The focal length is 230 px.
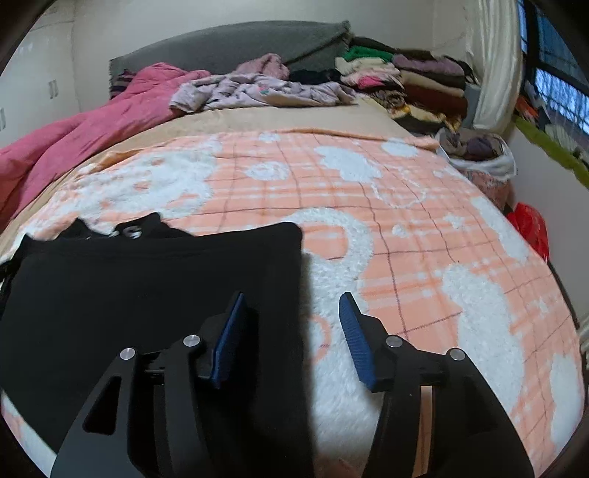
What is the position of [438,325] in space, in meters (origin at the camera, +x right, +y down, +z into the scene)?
(0.109, 0.062, 0.134)

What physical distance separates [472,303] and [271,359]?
0.561ft

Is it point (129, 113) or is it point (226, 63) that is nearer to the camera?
point (129, 113)

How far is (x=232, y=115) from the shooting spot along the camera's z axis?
59.7 centimetres

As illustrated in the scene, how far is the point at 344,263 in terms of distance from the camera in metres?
0.182

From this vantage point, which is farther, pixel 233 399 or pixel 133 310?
pixel 133 310

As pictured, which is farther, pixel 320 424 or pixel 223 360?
pixel 320 424

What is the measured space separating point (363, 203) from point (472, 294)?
0.506ft

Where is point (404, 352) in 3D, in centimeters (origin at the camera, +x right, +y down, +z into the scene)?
(4.0, 4.0, 6.6)

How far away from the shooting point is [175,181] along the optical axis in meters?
0.285

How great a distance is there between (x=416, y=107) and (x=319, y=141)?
120.6cm

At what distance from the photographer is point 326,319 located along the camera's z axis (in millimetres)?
145

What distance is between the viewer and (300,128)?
1.492 feet

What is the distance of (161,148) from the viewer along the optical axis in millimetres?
399

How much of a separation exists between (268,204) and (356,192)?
0.110 m

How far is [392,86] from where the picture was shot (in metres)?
1.060

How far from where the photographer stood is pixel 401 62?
3.294ft
